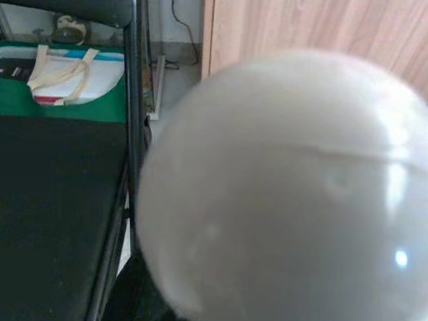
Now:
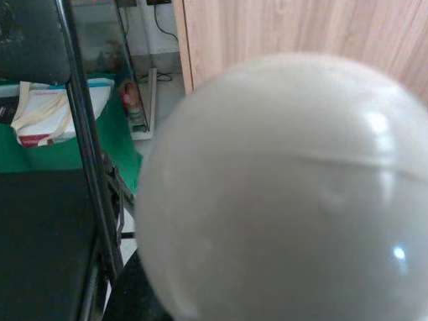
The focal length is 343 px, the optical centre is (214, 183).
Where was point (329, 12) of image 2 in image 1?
[343, 14]
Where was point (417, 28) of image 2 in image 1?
[417, 41]
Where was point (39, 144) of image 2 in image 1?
[54, 103]
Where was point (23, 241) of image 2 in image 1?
[53, 174]
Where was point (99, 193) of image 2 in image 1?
[134, 133]
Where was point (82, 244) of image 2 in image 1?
[108, 182]
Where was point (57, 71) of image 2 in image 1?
[120, 13]
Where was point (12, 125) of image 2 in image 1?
[28, 84]
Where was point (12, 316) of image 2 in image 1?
[43, 233]
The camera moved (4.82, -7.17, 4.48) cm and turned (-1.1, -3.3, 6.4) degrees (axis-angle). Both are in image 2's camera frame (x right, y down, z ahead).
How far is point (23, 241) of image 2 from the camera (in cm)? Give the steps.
Same point in image 1: (53, 174)
Lens distortion: small
Corrected for the turn = (53, 174) rotated by (1.1, 3.3, -6.4) degrees = (76, 184)
Disparity in y = 184 - 241 = -57 px
Pixels from centre = 184 - 183 = 1 px
Depth = (focal length * move down - pixels from centre * move ahead) / disparity = (343 * (-7.17) - 1 * 4.48) / (-57) = (-2459.31 - 4.48) / (-57) = -2463.79 / (-57) = 43.2 cm
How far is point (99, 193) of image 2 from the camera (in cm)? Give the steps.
Same point in image 1: (134, 133)
Lens distortion: small
Corrected for the turn = (134, 133) rotated by (1.1, 3.3, -6.4) degrees = (149, 135)
Disparity in y = 135 - 193 = -58 px
Pixels from centre = 135 - 183 = -48 px
Depth = (focal length * move down - pixels from centre * move ahead) / disparity = (343 * (-7.17) - (-48) * 4.48) / (-58) = (-2459.31 - (-215.04)) / (-58) = -2244.27 / (-58) = 38.7 cm
